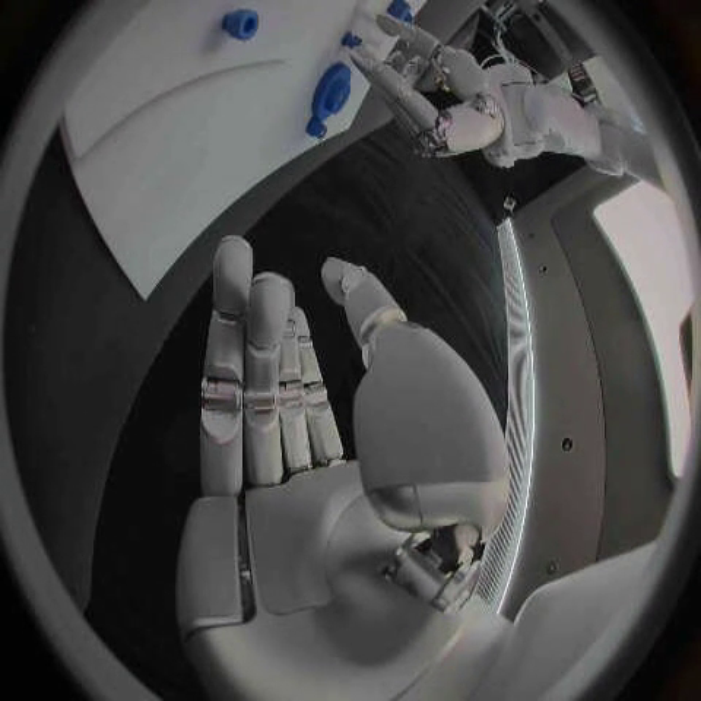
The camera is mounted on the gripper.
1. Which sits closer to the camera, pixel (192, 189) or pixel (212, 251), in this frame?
pixel (192, 189)
